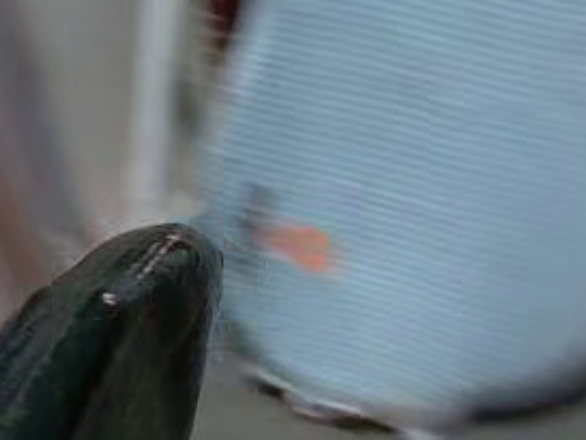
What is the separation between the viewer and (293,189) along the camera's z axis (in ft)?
1.825

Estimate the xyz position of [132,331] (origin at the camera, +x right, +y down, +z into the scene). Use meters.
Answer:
(-0.014, 0.010, 0.078)

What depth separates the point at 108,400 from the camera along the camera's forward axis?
7.3 cm

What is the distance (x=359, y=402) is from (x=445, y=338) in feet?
0.224

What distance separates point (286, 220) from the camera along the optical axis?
0.557 m

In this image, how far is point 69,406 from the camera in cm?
6.9

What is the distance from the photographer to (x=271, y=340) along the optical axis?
0.557 meters

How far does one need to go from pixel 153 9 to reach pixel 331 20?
0.616 ft

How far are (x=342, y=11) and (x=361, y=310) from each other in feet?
0.614

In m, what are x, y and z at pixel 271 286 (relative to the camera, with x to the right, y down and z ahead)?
(-0.013, 0.042, 0.557)

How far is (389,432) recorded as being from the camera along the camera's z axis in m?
0.561

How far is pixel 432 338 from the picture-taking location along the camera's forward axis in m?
0.535

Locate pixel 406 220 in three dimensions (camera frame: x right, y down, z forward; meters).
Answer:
(0.071, 0.000, 0.538)

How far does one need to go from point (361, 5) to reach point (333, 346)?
8.42 inches

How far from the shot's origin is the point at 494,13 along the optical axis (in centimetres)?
51.7

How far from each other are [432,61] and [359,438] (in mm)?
245

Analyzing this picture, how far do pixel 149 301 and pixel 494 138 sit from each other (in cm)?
46.8

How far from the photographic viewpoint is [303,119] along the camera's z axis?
0.555 metres
